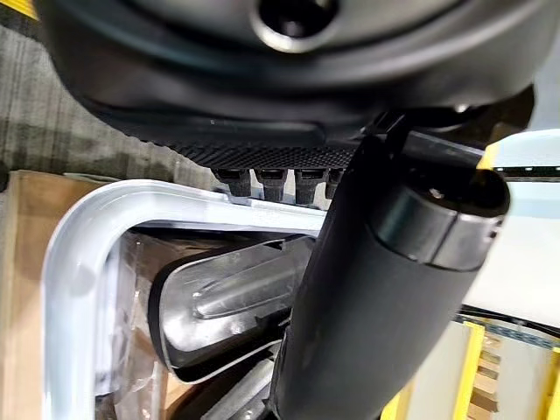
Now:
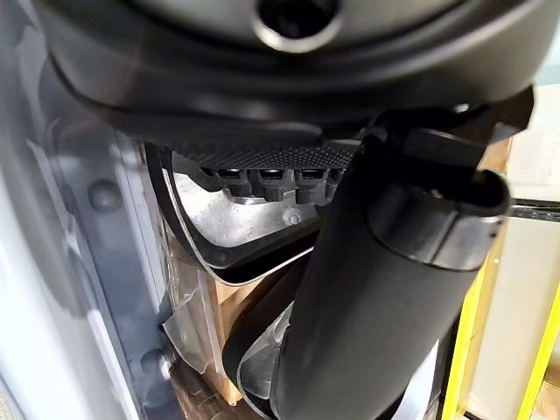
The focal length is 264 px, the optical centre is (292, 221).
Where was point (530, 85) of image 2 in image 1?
on the gripper
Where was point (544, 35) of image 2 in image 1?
on the gripper
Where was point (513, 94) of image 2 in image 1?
on the gripper
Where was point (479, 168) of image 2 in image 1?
on the gripper
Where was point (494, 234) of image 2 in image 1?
on the gripper
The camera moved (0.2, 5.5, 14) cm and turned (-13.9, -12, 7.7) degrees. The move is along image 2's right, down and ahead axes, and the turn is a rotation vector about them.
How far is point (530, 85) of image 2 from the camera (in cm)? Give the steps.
Same point in image 1: it moves with the camera, so can't triangulate
Estimated depth ≈ 5.2 cm
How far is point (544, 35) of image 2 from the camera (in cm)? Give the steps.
Same point in image 1: it moves with the camera, so can't triangulate
Estimated depth ≈ 4.2 cm
